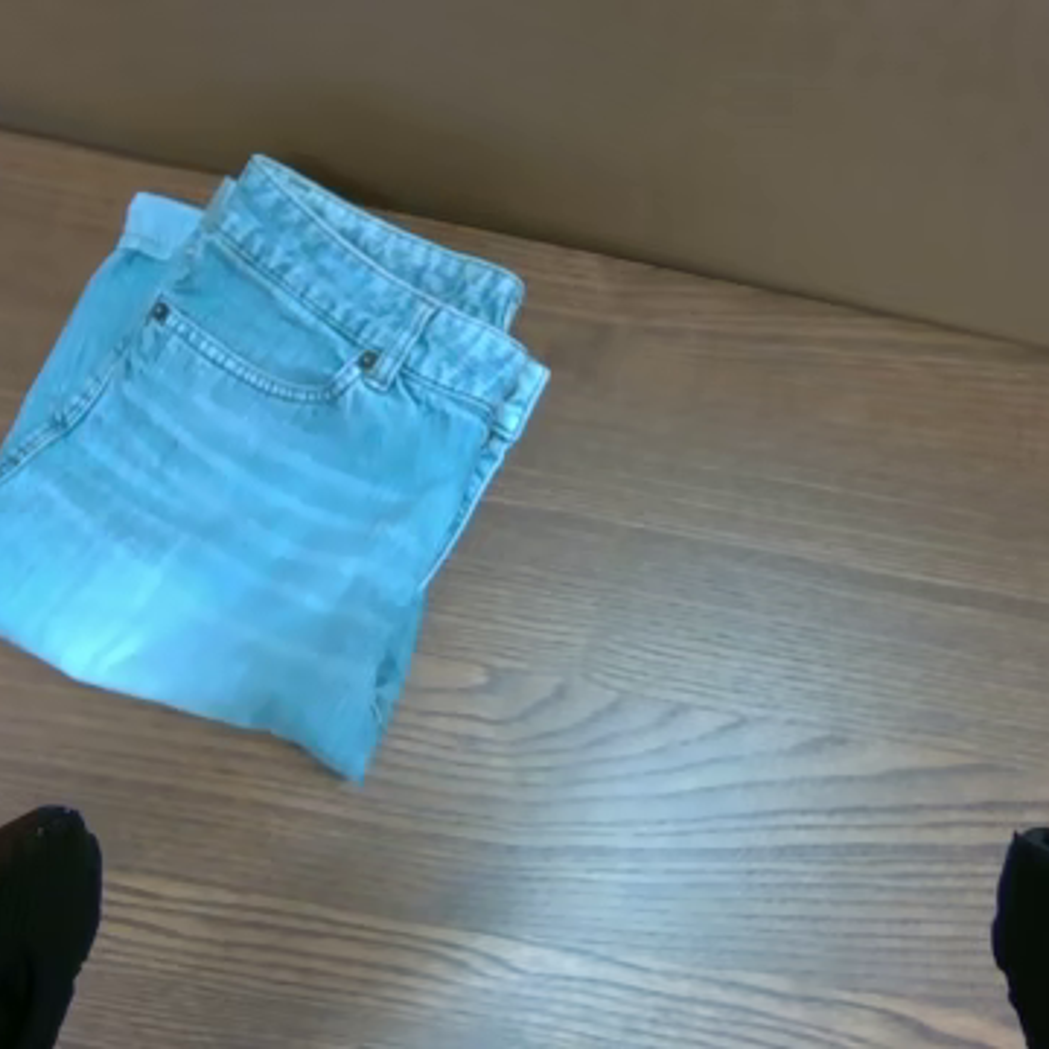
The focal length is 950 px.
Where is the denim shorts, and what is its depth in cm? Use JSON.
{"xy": [196, 534], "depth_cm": 45.1}
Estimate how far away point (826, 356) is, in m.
0.558
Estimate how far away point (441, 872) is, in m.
0.444
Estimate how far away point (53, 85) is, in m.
0.516
